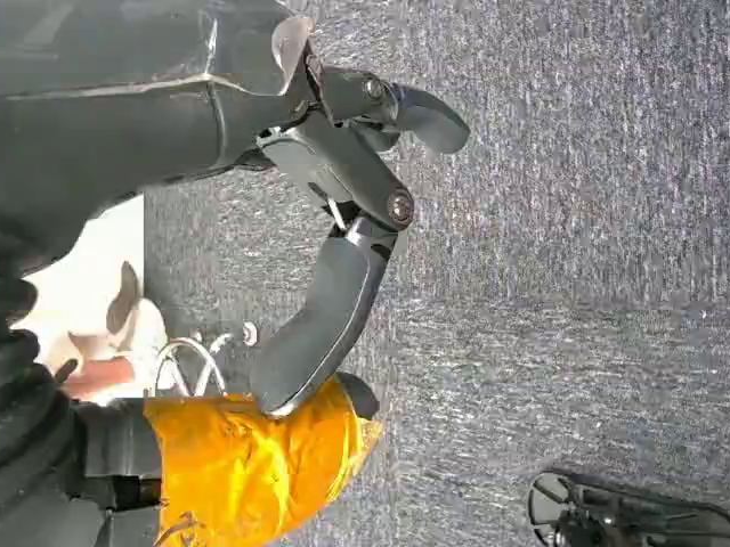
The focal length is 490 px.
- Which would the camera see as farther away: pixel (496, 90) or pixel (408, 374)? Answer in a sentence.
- Of pixel (496, 90) and pixel (408, 374), the one sitting further away is pixel (408, 374).
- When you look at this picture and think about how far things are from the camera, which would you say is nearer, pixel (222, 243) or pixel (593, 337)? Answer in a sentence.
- Between pixel (593, 337) and pixel (222, 243), the nearer to the camera turns out to be pixel (593, 337).
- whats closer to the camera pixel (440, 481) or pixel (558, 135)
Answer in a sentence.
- Between pixel (440, 481) and pixel (558, 135), the one more in the foreground is pixel (558, 135).
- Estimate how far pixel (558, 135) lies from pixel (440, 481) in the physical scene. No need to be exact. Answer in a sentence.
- Pixel (558, 135) lies at a distance from pixel (440, 481) of about 49 centimetres.
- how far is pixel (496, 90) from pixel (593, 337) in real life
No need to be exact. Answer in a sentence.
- The 3D distance between pixel (593, 337) and pixel (496, 90) comes to 33 centimetres.
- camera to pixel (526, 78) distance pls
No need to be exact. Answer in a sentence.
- The picture puts pixel (526, 78) at a depth of 59 centimetres.
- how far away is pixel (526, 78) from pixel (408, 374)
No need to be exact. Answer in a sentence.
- Measured point to point, pixel (408, 374) and pixel (526, 78) are 43 centimetres apart.
